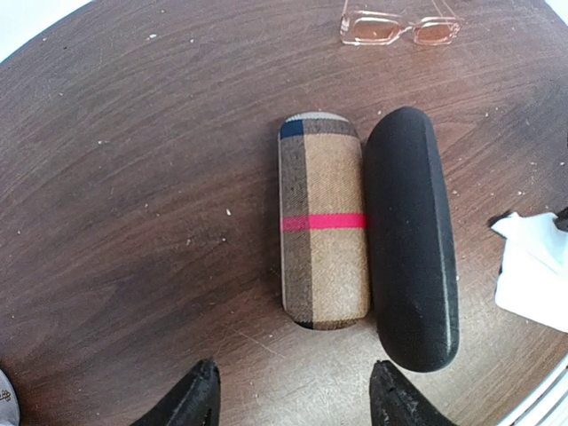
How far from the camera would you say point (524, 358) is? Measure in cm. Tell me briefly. 20.5 centimetres, roughly.
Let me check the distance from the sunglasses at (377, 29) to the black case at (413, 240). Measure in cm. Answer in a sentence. I'd say 23.2 centimetres.
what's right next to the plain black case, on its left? A tan plaid case with a pink stripe is right beside it.
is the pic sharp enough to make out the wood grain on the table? Yes, the wood grain is clearly visible.
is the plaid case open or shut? The plaid case is shut.
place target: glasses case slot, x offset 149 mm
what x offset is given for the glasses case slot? 149 mm
